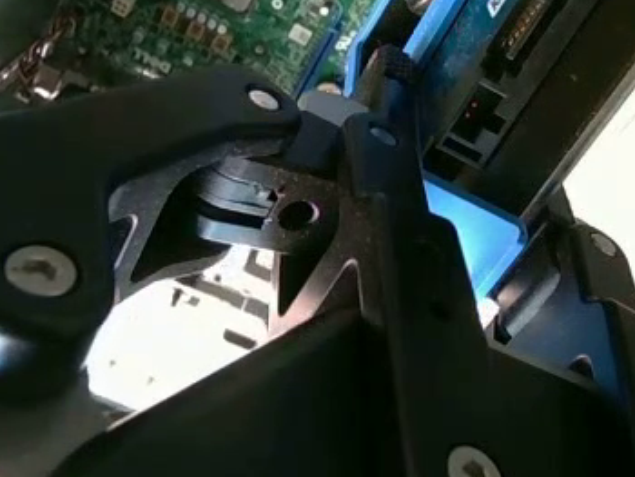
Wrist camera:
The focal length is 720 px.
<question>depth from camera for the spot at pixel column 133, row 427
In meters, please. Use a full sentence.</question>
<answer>The range from the camera to the spot at pixel column 133, row 427 is 0.066 meters.</answer>
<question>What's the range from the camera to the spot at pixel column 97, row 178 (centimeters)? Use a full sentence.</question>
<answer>Seen from the camera, the spot at pixel column 97, row 178 lies at a depth of 8.3 centimeters.</answer>
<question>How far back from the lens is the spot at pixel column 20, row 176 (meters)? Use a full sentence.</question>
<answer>The distance from the camera to the spot at pixel column 20, row 176 is 0.079 meters.</answer>
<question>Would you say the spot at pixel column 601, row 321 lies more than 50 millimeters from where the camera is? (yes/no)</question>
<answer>yes</answer>
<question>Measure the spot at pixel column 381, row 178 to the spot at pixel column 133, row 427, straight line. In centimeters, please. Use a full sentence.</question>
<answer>A string stretched from the spot at pixel column 381, row 178 to the spot at pixel column 133, row 427 would measure 5.1 centimeters.</answer>
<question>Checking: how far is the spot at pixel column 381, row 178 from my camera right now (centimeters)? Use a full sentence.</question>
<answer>The spot at pixel column 381, row 178 lies at roughly 10.3 centimeters from the camera.</answer>
